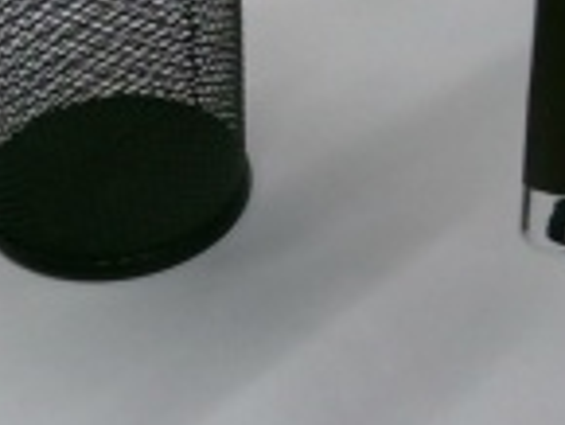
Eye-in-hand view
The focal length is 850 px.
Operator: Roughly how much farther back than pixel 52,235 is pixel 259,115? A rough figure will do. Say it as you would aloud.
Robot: Six centimetres
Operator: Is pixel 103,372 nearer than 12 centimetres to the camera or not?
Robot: No
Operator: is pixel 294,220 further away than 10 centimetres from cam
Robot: Yes
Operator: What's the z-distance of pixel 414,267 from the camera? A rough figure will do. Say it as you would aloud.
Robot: Twenty-four centimetres
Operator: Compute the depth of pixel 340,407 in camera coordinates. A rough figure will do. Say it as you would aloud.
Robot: Twenty centimetres
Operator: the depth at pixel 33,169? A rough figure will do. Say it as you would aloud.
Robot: Twenty-one centimetres
